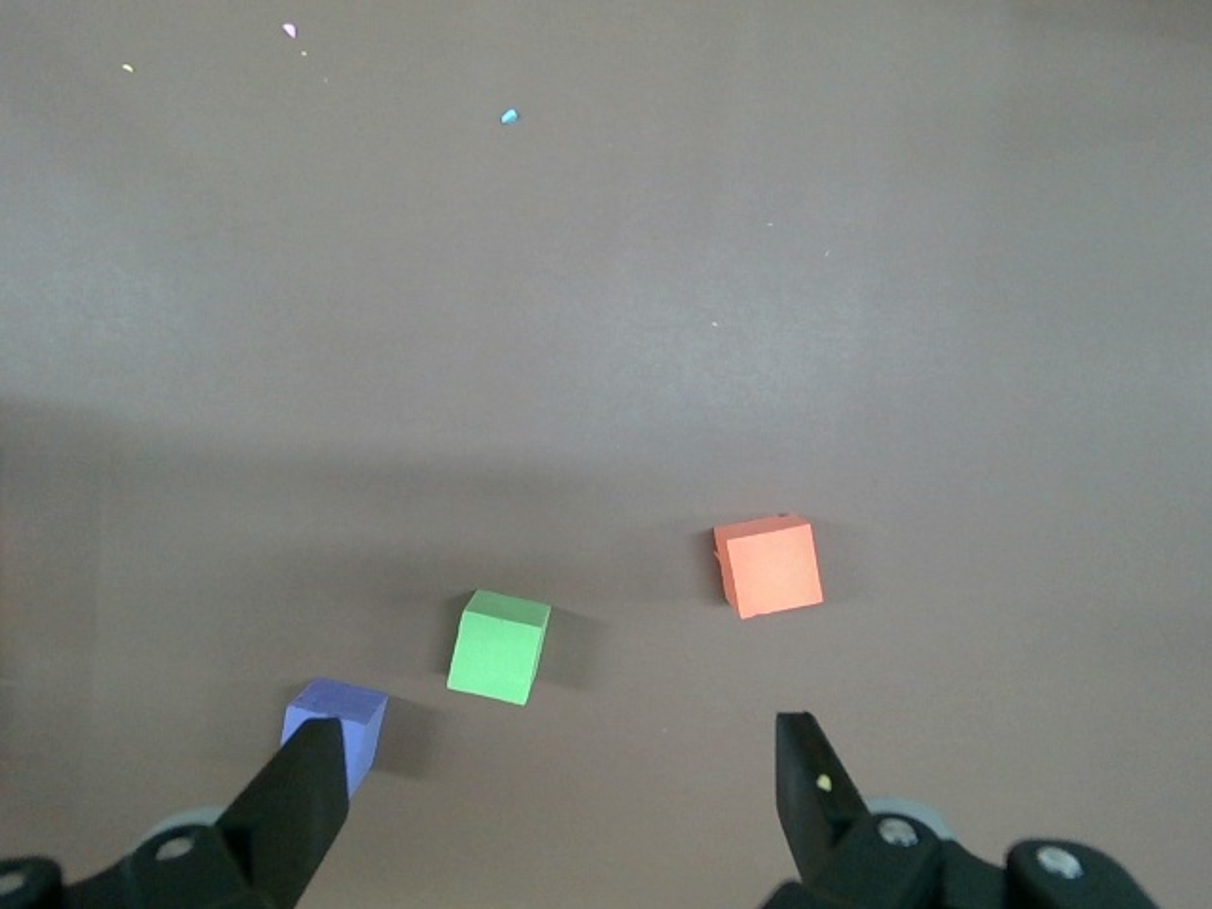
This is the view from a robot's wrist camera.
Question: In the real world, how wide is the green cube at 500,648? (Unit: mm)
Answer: Looks like 61 mm.

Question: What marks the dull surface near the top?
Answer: Tiny coloured specks

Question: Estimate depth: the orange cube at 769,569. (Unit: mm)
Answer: Roughly 521 mm from the viewpoint.

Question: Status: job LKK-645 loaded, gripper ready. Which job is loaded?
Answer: LKK-645

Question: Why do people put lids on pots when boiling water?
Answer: A lid traps heat, so the water boils faster.

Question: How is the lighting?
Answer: The lighting is dim and uneven, with soft shadows and a faint glare on the surface.

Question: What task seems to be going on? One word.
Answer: Grasping

